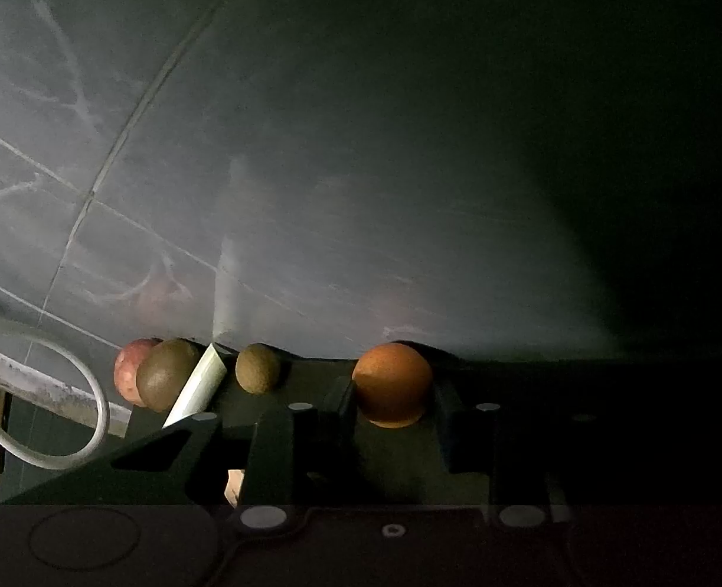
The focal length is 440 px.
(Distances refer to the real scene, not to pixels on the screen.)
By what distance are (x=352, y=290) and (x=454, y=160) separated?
74 mm

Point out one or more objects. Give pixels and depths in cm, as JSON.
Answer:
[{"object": "white hose", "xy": [103, 409], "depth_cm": 55.6}, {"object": "orange", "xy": [392, 383], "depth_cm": 14.3}]

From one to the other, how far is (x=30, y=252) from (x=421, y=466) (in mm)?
260

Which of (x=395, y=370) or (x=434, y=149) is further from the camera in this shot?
(x=395, y=370)

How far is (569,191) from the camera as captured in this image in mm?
69

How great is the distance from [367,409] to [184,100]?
0.112 m

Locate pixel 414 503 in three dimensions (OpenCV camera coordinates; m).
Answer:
(0.020, 0.082, 0.158)

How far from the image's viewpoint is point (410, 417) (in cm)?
14.7

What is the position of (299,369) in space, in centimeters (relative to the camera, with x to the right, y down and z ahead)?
(-3.6, 4.3, 24.9)

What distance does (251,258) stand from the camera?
13.6cm

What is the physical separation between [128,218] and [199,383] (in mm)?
189

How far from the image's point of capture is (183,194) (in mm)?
107

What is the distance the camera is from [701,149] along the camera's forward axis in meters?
0.049

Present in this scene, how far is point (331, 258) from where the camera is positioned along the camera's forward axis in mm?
120

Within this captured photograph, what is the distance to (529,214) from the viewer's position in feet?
0.259

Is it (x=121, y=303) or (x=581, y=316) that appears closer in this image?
(x=581, y=316)

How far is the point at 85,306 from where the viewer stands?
0.349 m

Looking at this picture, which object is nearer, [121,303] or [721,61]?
[721,61]
